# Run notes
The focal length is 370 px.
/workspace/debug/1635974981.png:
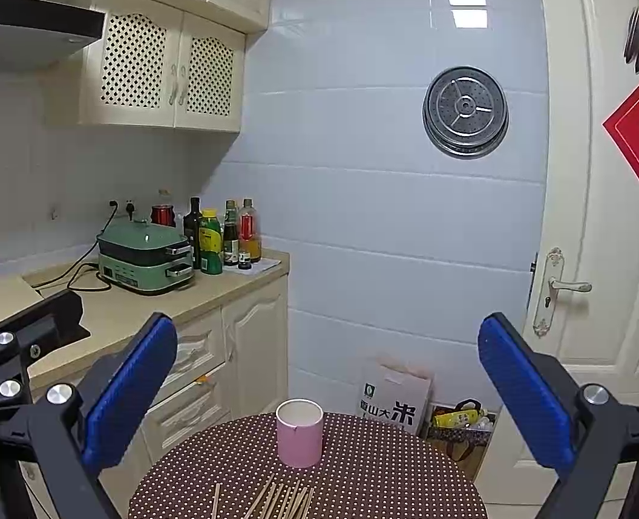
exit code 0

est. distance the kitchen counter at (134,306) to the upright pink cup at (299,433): 26.6 inches
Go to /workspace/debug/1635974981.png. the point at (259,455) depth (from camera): 24.2 inches
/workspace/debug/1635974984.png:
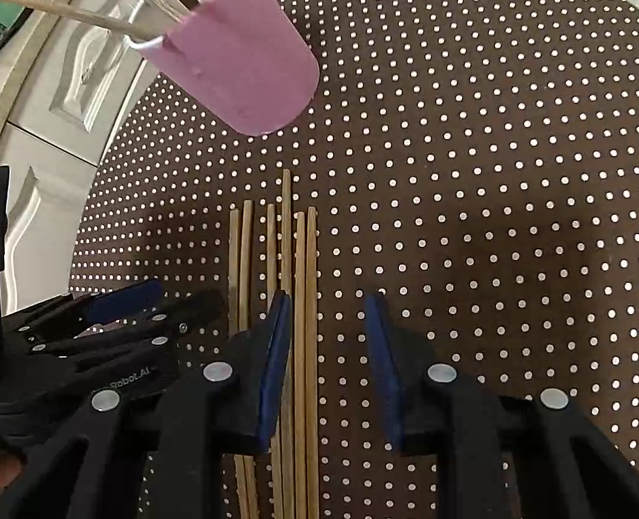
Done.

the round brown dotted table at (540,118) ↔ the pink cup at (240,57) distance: 6.4 inches
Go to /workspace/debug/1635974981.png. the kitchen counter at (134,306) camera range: 39.0 inches
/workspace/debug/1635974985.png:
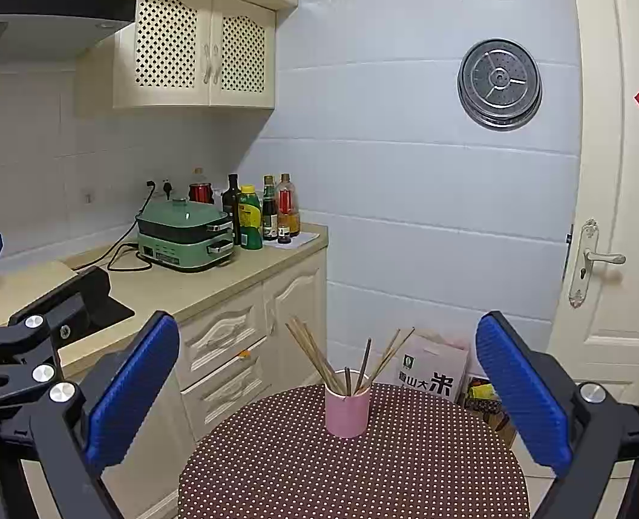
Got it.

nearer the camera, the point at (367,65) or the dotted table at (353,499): the dotted table at (353,499)
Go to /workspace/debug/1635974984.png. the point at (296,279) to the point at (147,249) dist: 5.2 inches
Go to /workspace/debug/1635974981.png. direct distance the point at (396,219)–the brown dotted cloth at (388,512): 37.1 inches
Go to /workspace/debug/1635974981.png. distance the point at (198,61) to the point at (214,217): 22.5 inches
